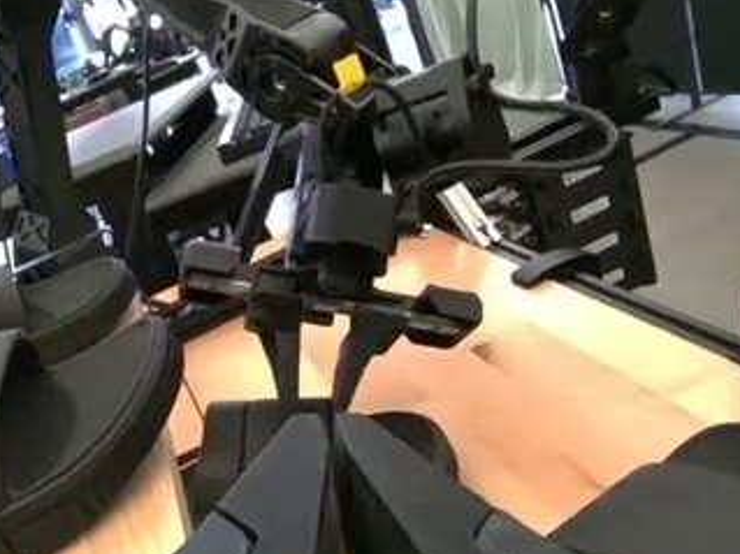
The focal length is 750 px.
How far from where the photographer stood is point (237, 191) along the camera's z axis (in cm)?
98.2

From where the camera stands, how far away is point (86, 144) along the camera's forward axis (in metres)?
1.15

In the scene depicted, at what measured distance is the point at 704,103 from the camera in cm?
328.6

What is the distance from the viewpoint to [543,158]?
80.0 cm

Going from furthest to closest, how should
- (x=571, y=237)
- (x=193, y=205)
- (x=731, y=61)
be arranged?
1. (x=731, y=61)
2. (x=193, y=205)
3. (x=571, y=237)

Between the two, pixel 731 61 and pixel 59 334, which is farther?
pixel 731 61

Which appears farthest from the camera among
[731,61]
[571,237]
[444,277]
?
[731,61]

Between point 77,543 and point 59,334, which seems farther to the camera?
point 59,334

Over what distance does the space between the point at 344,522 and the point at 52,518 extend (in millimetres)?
158

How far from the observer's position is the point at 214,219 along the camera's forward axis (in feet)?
3.26

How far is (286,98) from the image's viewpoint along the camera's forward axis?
0.45m

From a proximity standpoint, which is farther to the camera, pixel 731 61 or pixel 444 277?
pixel 731 61

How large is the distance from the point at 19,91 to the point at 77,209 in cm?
12.6

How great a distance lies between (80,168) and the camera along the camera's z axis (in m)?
0.99

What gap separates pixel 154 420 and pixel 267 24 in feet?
0.96

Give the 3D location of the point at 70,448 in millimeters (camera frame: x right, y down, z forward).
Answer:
(-97, 56, 231)

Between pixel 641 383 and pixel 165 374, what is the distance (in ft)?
0.98

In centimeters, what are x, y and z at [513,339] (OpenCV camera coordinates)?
(9.6, 4.4, 53.7)

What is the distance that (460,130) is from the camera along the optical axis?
0.45 meters

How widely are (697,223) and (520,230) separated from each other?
1.79 meters

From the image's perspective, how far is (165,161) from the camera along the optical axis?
42.93 inches

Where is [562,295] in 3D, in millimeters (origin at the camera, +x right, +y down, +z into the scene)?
(136, 14, 571)

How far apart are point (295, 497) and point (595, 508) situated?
0.819ft
